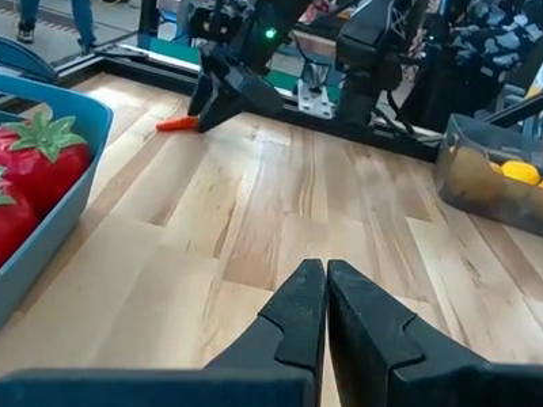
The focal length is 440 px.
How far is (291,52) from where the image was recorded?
166.0cm

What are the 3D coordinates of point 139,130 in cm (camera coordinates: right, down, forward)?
(-14.4, -7.9, 48.6)

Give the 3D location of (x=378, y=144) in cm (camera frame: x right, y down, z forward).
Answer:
(15.8, -8.8, 64.7)

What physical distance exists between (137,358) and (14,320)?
2.69 inches

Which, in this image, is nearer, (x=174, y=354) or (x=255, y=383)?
(x=255, y=383)

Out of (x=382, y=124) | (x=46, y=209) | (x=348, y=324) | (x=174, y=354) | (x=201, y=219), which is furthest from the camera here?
(x=382, y=124)

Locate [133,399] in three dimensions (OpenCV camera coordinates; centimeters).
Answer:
(-1.1, 1.5, 3.5)

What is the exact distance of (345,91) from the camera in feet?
2.069

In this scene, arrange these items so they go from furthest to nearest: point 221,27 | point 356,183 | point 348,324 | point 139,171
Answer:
point 356,183 > point 221,27 > point 139,171 > point 348,324

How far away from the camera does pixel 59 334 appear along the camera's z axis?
0.766ft

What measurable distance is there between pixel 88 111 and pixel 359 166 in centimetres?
34.4

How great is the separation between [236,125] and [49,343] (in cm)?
39.7

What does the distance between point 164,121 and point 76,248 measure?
24.6 centimetres

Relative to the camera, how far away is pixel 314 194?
17.93 inches

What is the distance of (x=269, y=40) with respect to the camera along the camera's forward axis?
46.3cm

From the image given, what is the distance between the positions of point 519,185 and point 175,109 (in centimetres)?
42.8

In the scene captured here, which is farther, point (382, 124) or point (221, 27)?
point (382, 124)

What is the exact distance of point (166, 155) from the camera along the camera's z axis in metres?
0.449

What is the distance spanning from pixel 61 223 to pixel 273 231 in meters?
0.168

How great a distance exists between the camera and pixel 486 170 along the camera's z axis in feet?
1.624

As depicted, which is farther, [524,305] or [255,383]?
[524,305]

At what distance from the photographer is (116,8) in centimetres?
529.8

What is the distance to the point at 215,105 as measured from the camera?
19.57 inches
